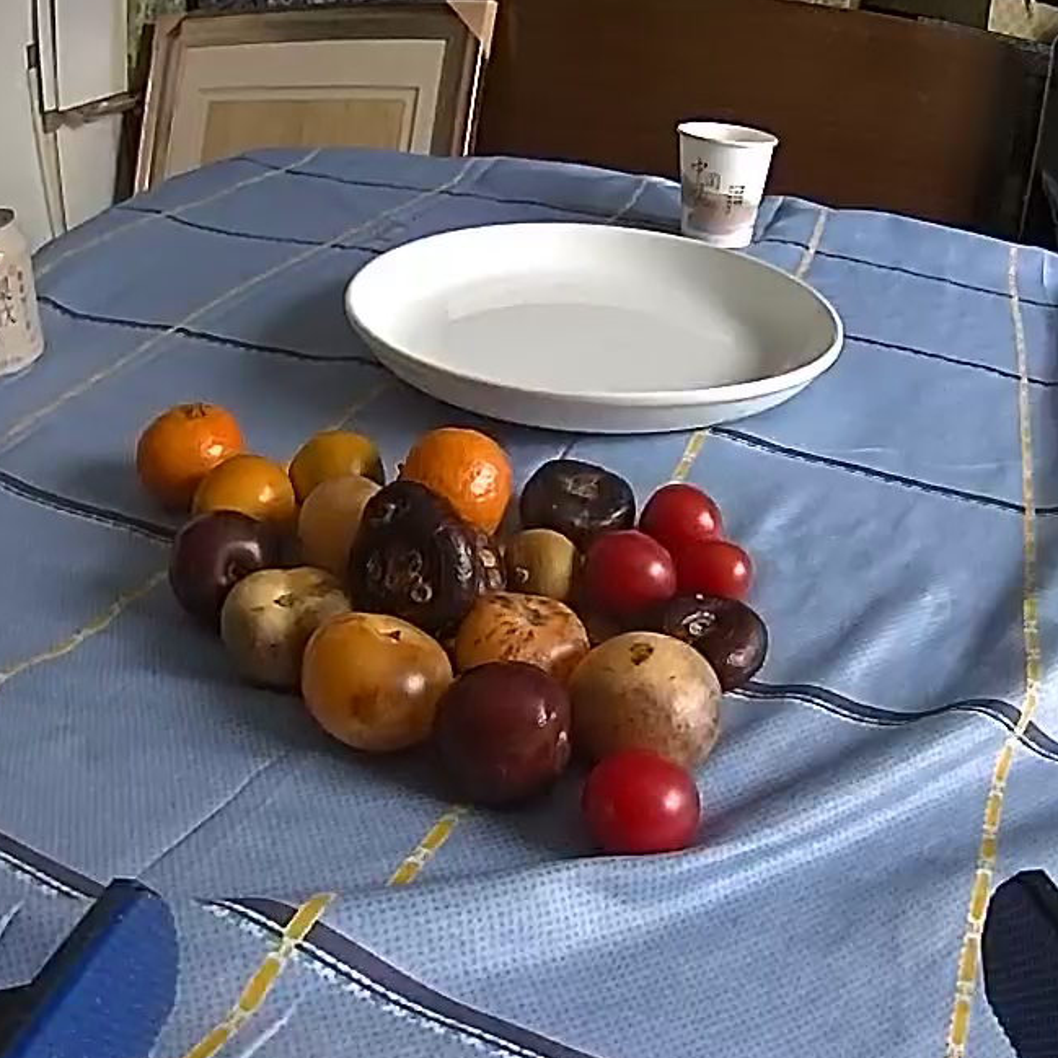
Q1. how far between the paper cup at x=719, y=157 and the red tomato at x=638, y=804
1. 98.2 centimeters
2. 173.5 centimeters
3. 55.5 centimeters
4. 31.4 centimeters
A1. 3

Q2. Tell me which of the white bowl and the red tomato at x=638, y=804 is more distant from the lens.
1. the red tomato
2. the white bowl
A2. 2

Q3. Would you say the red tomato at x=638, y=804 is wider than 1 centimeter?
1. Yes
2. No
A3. 1

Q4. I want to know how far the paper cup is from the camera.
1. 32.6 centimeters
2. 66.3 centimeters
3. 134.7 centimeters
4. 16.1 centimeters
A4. 2

